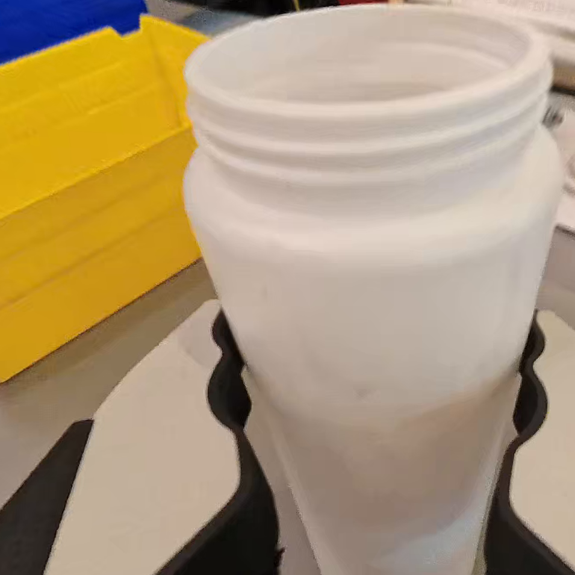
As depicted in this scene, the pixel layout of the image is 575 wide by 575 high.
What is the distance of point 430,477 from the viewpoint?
10.7cm

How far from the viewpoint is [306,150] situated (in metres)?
0.068

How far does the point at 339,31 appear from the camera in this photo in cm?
10.4

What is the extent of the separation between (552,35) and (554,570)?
31.6cm

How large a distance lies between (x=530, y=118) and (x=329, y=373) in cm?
5.3

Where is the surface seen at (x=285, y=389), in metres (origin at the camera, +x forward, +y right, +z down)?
(0.099, 0.000, 0.021)

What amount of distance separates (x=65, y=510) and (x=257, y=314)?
41 mm

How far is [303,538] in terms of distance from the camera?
0.233m

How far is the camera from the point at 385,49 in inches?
4.05

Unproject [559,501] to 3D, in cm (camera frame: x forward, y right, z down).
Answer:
(6.2, 4.0, 3.2)

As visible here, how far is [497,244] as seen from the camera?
72mm

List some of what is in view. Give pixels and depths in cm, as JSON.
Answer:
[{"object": "white bottle", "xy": [369, 244], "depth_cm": 7.1}]

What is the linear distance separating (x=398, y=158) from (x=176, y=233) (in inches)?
12.94

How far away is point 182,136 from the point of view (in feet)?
1.124

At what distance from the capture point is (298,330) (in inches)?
3.34
